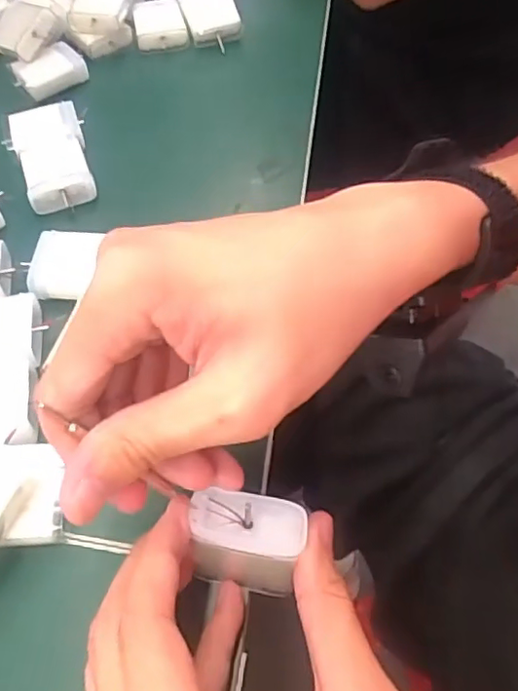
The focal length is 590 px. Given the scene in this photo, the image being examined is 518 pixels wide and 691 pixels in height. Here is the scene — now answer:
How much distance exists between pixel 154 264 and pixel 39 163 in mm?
240

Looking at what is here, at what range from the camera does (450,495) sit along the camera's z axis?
0.443 metres

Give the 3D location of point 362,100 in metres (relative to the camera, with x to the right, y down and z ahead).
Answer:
(0.135, -0.321, 0.759)

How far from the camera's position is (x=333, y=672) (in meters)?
0.194

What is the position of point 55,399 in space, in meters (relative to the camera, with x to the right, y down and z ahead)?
(-0.064, 0.016, 0.181)

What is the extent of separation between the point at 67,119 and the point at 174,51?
123mm

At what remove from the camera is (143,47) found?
45.9cm

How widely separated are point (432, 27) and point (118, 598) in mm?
672

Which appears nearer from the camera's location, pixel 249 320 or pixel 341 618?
pixel 249 320

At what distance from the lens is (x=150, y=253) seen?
0.575ft

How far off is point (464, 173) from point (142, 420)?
159mm

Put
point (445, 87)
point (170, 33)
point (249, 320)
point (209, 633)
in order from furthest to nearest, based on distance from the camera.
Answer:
point (445, 87) > point (170, 33) > point (209, 633) > point (249, 320)

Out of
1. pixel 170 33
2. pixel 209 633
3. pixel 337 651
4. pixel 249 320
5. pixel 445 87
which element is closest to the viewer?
pixel 249 320

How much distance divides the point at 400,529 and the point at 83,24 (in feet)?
1.553

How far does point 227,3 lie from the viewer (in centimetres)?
46.2

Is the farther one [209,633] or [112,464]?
[209,633]

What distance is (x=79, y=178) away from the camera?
0.358m

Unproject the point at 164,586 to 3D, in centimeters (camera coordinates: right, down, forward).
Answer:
(-3.0, 7.5, 19.1)

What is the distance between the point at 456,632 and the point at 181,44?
46.9 cm

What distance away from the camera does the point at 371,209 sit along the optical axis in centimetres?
20.7

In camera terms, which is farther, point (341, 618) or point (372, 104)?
point (372, 104)

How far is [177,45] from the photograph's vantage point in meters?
0.460

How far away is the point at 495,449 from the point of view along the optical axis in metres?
0.445
